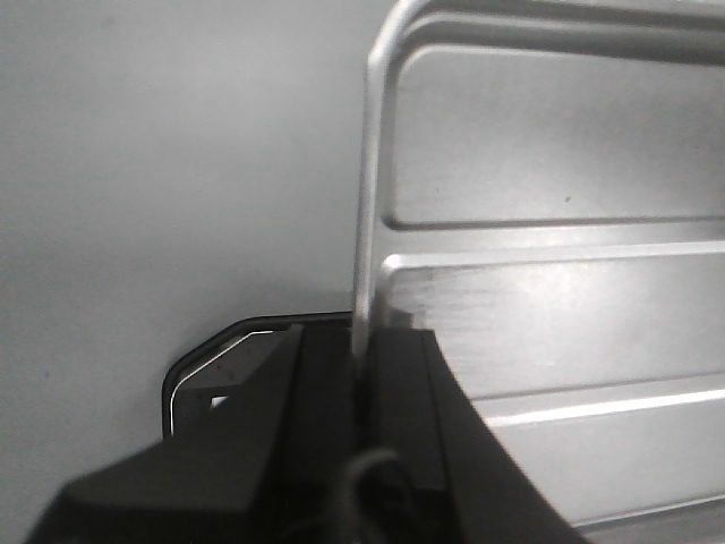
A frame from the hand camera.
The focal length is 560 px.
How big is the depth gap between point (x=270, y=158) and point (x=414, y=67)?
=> 84.1 centimeters.
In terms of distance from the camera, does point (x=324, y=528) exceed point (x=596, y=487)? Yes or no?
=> No.
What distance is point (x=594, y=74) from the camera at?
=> 15.8 centimeters.
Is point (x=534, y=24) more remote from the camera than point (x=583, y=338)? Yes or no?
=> No.
